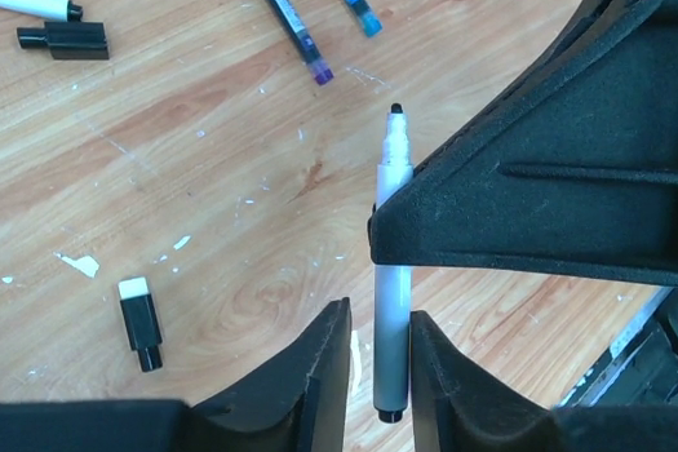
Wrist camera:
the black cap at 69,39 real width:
15 millimeters
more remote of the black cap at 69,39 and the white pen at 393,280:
the black cap
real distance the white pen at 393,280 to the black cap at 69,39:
188 millimeters
